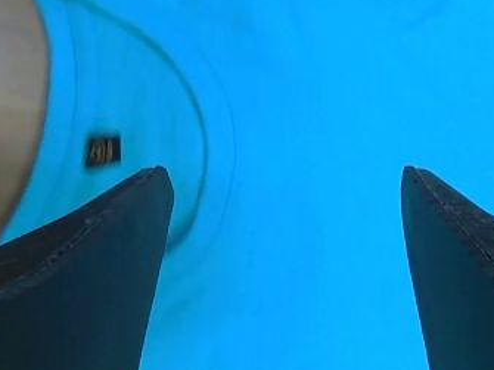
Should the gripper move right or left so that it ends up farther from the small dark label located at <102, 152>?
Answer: right
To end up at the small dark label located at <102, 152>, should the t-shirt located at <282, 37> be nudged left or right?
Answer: left
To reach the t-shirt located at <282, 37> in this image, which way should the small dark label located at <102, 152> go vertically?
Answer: up
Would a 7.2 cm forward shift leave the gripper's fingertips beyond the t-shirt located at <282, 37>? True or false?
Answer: false
